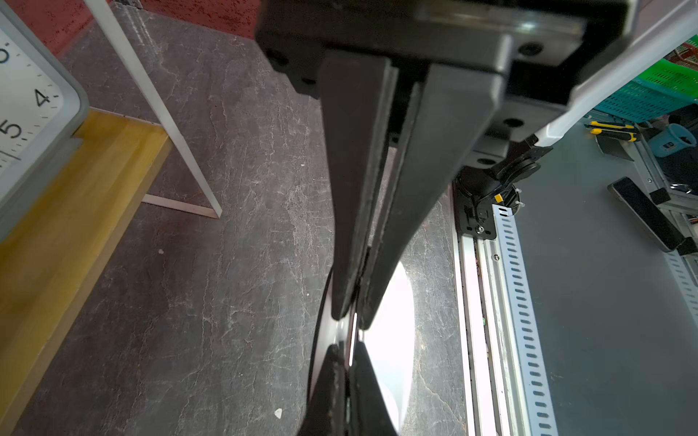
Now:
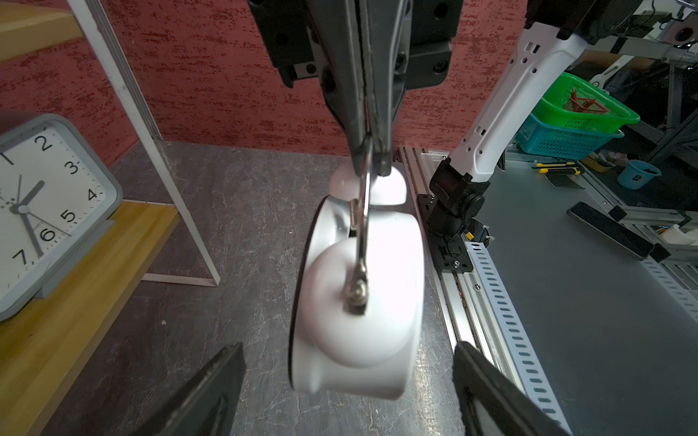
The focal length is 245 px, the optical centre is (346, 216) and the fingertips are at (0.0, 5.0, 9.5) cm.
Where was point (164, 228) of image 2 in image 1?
[153, 158]
